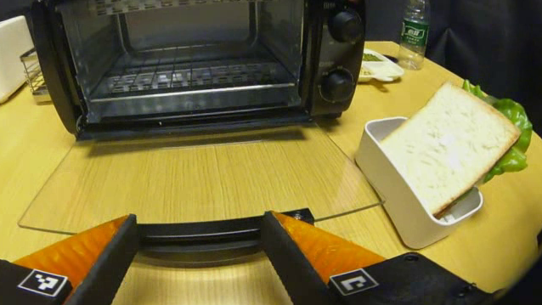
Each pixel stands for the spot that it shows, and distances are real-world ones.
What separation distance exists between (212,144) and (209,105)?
0.05 meters

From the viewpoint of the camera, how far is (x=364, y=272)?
87 mm

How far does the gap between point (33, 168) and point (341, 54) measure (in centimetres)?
35.4

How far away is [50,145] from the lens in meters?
0.24

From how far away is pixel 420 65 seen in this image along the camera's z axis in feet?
1.56

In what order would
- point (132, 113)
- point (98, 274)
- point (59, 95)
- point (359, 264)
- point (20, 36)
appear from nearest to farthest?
point (98, 274) → point (359, 264) → point (59, 95) → point (132, 113) → point (20, 36)

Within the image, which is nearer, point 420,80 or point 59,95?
point 59,95

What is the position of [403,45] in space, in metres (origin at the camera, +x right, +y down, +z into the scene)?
(0.280, -0.218, 0.458)

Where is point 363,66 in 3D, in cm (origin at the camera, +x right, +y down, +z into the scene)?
(16.4, -15.4, 42.4)

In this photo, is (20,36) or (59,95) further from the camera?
(20,36)

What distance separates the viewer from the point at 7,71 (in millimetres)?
279

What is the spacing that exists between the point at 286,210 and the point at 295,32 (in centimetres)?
19.3

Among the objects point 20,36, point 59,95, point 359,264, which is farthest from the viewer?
point 20,36

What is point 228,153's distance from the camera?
0.27 metres

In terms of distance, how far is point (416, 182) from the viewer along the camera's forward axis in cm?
19.4

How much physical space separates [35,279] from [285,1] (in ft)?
1.07

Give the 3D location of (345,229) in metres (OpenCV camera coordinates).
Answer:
(0.062, 0.071, 0.205)

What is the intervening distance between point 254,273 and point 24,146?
1.010ft

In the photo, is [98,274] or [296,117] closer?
[98,274]

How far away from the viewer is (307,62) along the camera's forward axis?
0.26 metres

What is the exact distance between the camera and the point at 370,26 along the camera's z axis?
0.68 metres

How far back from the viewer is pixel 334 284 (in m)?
0.08

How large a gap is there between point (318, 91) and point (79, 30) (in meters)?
0.26
